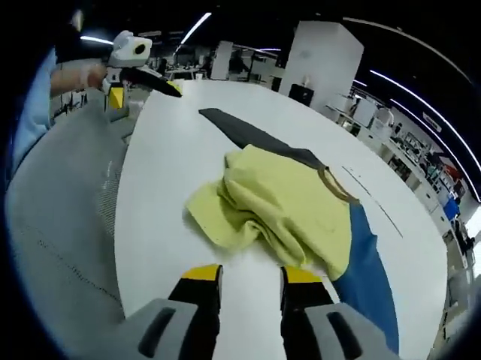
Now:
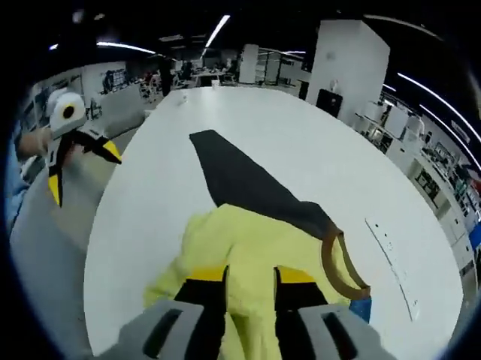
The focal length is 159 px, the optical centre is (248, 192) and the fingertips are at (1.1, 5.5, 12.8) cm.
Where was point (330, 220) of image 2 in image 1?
[317, 160]
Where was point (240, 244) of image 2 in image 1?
[263, 168]
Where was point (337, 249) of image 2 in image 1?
[327, 174]
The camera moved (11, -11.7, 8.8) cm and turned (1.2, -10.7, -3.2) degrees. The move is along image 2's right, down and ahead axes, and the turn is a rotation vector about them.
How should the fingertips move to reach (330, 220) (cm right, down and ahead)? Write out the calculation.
In image 1: (317, 160)
Lens distortion: too large to triangulate
Estimated depth ~ 25.8 cm
Right of the camera ~ 14.9 cm
Down from the camera ~ 5.2 cm
From the fingertips = (right, down, depth) - fingertips = (14.9, 5.2, 25.8) - (1.1, 5.5, 12.8) = (13.8, -0.3, 13.0) cm
Between the fingers? no
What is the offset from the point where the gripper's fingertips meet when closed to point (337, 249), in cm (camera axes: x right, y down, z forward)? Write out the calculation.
In image 1: (327, 174)
Lens distortion: too large to triangulate
Estimated depth ~ 21.8 cm
Right of the camera ~ 14.5 cm
Down from the camera ~ 9.4 cm
From the fingertips = (right, down, depth) - fingertips = (14.5, 9.4, 21.8) - (1.1, 5.5, 12.8) = (13.4, 3.9, 9.0) cm
Between the fingers? no
